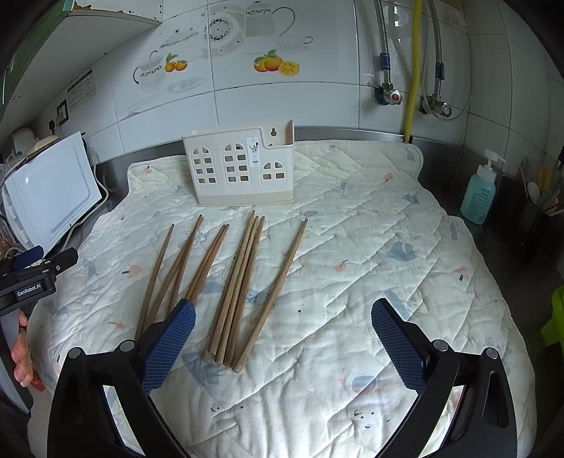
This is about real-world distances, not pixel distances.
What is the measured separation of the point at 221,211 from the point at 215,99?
28.4 cm

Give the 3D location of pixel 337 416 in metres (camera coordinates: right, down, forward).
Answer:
(0.046, 0.143, 0.128)

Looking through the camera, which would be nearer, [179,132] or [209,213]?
[209,213]

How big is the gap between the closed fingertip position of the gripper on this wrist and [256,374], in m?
0.092

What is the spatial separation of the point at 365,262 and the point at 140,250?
34.3cm

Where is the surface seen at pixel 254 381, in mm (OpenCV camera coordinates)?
(-23, 123, 159)

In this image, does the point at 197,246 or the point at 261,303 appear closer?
the point at 261,303

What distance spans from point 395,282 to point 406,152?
353 millimetres

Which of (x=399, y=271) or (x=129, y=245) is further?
(x=129, y=245)

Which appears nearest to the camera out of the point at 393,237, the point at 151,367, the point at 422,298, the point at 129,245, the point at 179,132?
the point at 151,367

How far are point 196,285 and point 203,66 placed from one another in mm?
475

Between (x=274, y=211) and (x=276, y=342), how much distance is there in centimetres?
22.8

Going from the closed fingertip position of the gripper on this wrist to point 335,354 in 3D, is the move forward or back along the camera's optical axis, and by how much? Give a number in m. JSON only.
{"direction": "forward", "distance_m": 0.044}

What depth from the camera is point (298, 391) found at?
14.9cm

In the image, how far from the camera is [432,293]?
208 millimetres

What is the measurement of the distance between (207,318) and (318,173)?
1.275 ft

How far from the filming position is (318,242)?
29.8 centimetres

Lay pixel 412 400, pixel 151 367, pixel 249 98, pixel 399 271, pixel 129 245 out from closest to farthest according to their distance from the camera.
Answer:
pixel 151 367 → pixel 412 400 → pixel 399 271 → pixel 129 245 → pixel 249 98

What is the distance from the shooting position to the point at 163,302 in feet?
0.754

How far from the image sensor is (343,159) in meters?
0.448

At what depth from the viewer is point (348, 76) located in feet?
1.181

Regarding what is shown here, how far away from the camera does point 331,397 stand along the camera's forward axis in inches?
5.58

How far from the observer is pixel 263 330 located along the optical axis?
201mm

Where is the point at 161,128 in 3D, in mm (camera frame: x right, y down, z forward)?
(-319, -297, 457)

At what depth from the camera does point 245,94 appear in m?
0.406

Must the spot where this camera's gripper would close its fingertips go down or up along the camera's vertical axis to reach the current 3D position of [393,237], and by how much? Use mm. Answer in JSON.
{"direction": "up", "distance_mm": 40}

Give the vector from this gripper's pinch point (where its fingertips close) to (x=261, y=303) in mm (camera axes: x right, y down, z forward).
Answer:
(-23, 32, 97)
